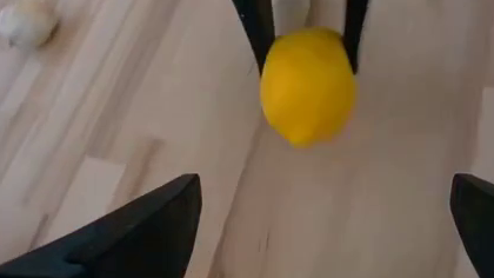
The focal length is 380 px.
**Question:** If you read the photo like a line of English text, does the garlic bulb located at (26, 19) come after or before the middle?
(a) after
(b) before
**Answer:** b

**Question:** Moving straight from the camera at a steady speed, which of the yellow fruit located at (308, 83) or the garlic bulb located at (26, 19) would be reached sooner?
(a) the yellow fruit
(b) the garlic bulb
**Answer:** a

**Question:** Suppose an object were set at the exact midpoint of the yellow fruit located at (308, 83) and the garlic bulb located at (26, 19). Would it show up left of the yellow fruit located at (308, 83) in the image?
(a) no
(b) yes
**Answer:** b

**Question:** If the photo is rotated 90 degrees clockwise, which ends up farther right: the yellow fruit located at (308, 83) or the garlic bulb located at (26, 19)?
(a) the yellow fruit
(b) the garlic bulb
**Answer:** b

